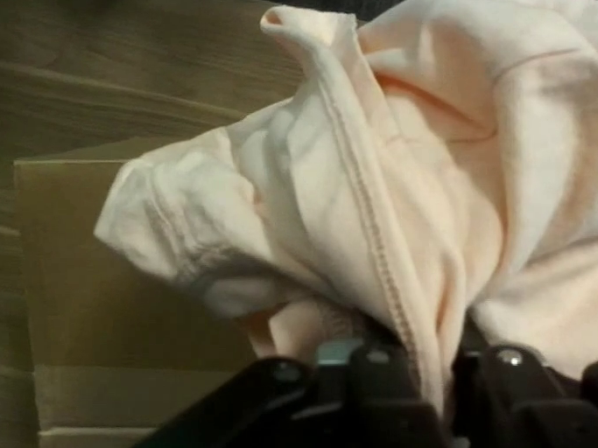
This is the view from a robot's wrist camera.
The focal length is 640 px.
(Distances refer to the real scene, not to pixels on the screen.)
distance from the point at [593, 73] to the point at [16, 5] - 0.64 meters
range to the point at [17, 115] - 0.67 meters
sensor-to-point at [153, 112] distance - 0.66 meters
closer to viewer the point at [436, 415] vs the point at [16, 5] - the point at [436, 415]
